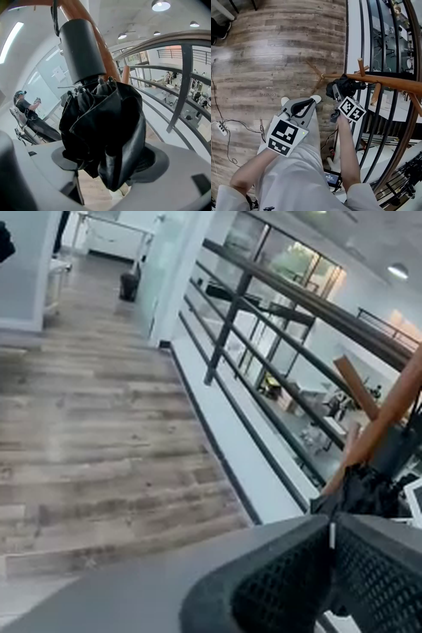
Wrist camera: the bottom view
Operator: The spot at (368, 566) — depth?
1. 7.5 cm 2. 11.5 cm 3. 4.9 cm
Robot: 1
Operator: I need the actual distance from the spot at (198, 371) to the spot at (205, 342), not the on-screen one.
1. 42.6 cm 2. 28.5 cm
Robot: 2
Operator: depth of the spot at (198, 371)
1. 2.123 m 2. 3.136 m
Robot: 1
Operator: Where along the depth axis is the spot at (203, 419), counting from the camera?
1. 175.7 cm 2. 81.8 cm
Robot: 1
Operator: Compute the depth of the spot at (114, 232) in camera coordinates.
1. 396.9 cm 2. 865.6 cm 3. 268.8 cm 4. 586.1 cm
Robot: 1
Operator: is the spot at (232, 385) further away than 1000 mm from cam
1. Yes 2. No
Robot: 1
